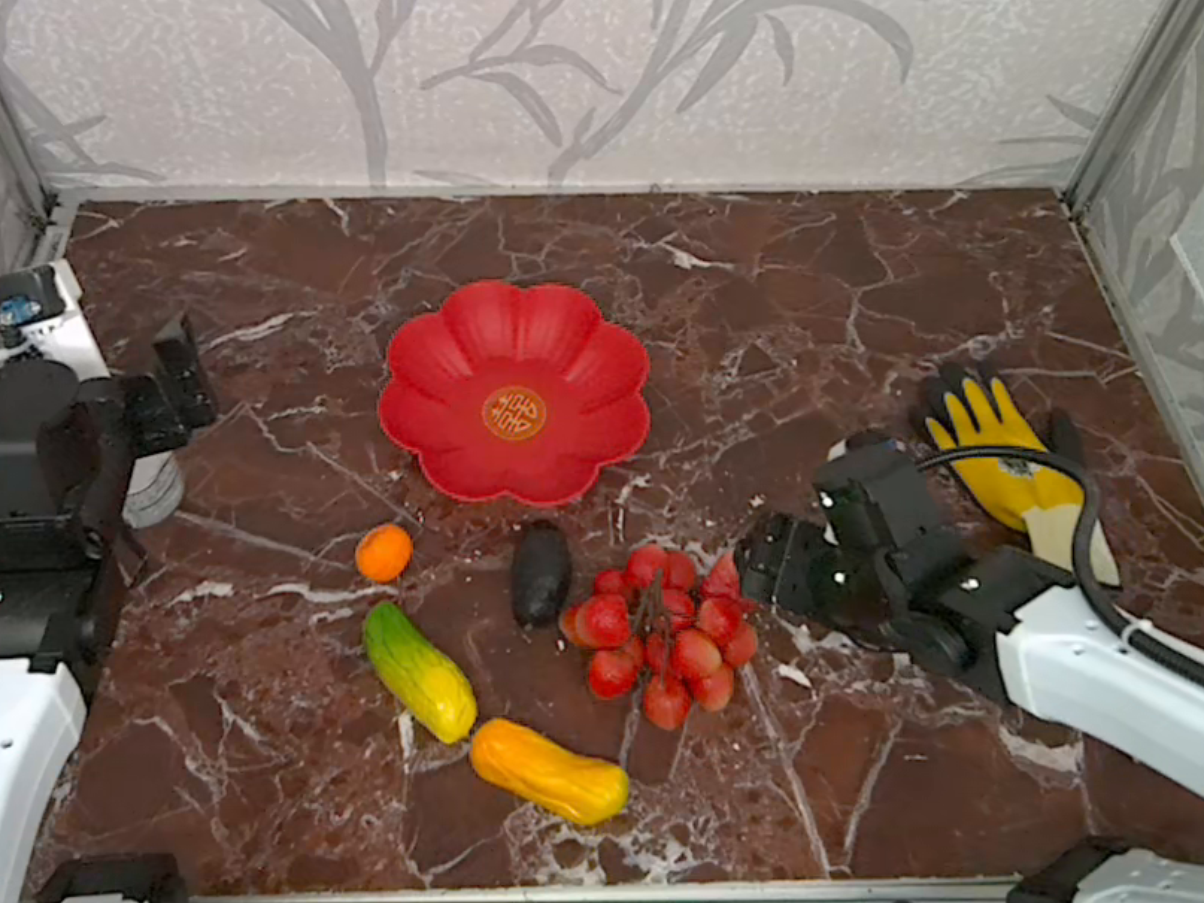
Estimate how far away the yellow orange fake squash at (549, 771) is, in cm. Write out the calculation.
Opposite edges: (470, 740), (628, 802)
True size: about 12.4 cm
Apparent size = sqrt((628 - 470)^2 + (802 - 740)^2) = 170 px
Focal length: about 1100 px
Distance from the camera = focal length * true size / apparent size = 1100 * 12.4 / 170 = 80.2 cm
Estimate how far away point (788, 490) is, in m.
1.010
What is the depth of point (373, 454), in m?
1.029
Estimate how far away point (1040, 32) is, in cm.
112.8
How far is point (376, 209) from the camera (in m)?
1.228
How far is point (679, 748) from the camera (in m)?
0.861
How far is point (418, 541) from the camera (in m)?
0.968
